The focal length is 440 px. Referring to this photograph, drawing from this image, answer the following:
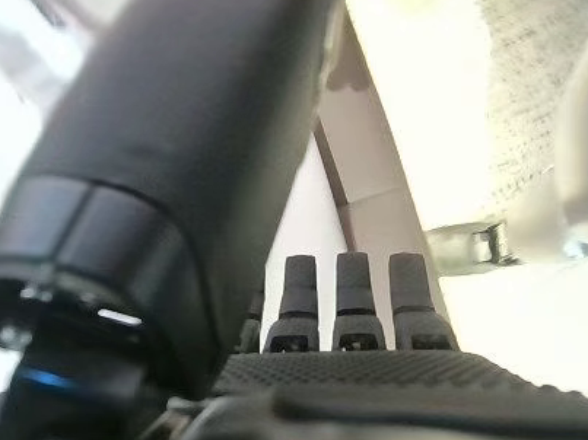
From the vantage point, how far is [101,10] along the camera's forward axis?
37.4 centimetres

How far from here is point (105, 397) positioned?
4.7cm

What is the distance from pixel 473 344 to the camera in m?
0.797

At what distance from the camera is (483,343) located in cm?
79.3

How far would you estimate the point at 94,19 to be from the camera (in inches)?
14.78

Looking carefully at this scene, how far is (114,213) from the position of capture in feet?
0.156

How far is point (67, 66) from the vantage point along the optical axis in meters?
0.328
